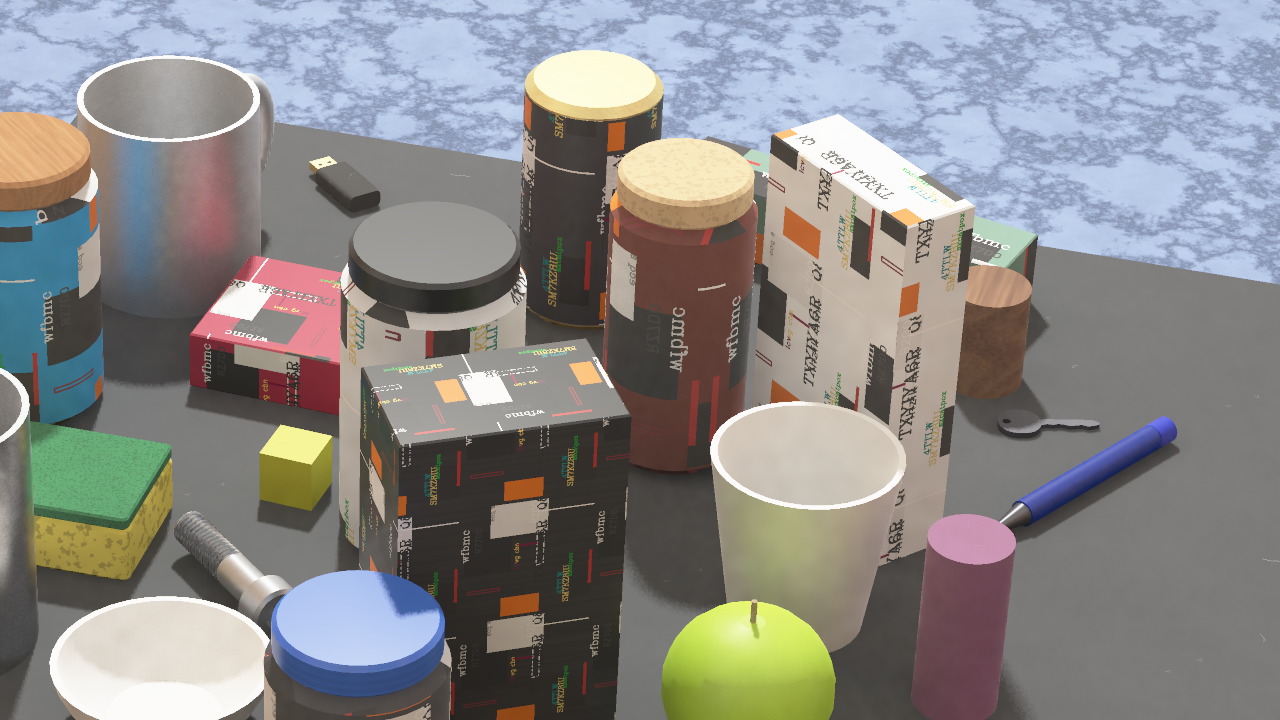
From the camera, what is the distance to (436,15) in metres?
4.224

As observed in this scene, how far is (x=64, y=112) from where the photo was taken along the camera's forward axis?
4004 mm

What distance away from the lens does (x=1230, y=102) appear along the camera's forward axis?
4139mm

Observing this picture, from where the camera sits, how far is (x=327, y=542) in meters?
1.751

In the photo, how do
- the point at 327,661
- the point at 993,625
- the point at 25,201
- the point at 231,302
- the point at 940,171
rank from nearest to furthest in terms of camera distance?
the point at 327,661
the point at 993,625
the point at 25,201
the point at 231,302
the point at 940,171

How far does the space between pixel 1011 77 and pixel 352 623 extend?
2.722 m

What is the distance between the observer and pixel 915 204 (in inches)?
66.04

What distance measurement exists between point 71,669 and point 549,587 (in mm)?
205

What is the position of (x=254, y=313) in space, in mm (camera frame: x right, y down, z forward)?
(-181, -22, 1857)

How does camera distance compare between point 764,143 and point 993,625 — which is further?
point 764,143

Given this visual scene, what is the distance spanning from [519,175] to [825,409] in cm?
38.0

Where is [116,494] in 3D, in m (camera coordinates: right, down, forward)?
(-0.227, 0.058, 1.716)

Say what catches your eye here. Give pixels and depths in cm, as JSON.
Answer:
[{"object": "can", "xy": [578, 175], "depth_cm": 186.5}, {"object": "plug", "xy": [345, 184], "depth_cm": 200.4}]

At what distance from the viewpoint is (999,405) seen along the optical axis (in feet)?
6.145

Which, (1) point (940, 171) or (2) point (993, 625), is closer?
(2) point (993, 625)

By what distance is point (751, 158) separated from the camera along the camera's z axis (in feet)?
6.518

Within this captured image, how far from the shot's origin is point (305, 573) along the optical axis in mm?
1730

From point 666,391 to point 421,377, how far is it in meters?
0.227
